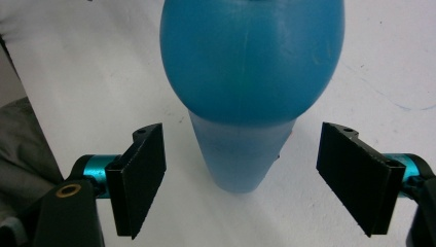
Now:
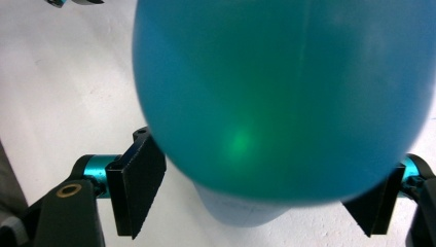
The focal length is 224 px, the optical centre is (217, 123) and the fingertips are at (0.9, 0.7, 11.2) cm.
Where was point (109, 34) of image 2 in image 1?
[128, 23]
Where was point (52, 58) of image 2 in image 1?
[78, 43]
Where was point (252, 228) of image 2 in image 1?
[248, 194]
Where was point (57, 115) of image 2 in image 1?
[82, 94]
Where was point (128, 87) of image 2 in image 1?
[142, 72]
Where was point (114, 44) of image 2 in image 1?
[132, 33]
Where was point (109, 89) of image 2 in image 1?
[127, 72]
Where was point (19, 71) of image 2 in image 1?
[50, 54]
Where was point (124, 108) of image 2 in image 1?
[141, 90]
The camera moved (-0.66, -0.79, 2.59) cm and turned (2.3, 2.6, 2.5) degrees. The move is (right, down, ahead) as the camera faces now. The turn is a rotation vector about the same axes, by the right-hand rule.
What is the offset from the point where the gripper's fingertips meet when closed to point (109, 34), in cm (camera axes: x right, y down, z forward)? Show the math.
Same point in image 1: (128, 23)
Lens distortion: small
With the camera's turn undone = (128, 23) rotated by (-2.3, -2.6, -2.5) degrees = (113, 36)
Disparity in x = 113 - 109 = 4 px, too small to triangulate
Depth: about 26.0 cm
Right of the camera: about -12.7 cm
Down from the camera: about -10.4 cm
Offset = (right, down, depth) - fingertips = (-12.7, -10.4, 26.0) - (0.9, 0.7, 11.2) = (-13.6, -11.1, 14.8) cm
Between the fingers? no
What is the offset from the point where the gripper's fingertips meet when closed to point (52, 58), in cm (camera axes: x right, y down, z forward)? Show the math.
Same point in image 1: (78, 43)
Lens distortion: small
With the camera's turn undone = (78, 43) rotated by (-2.3, -2.6, -2.5) degrees = (62, 57)
Disparity in x = 62 - 52 = 10 px
Pixels from centre = 62 - 217 = -155 px
Depth = (focal length * move right - pixels from centre * move ahead) / disparity = (224 * (-0.66) - (-155) * 2.59) / 10 = (-147.84 - (-401.45)) / 10 = 253.61 / 10 = 25.4 cm
Right of the camera: about -18.9 cm
Down from the camera: about -7.4 cm
Offset = (right, down, depth) - fingertips = (-18.9, -7.4, 25.4) - (0.9, 0.7, 11.2) = (-19.8, -8.1, 14.2) cm
Between the fingers? no
